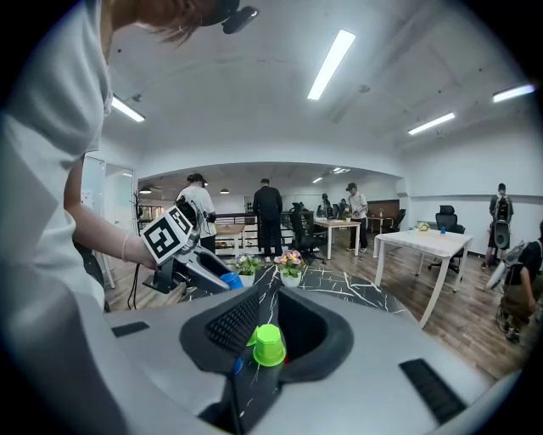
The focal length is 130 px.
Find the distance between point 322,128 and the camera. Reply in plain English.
The camera is 251 centimeters from point 322,128.
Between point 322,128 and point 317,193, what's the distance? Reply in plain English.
Best guess: 264 centimeters.
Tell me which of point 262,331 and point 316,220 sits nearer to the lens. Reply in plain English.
It looks like point 262,331 is nearer.
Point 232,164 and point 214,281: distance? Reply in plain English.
I get 275 centimeters.
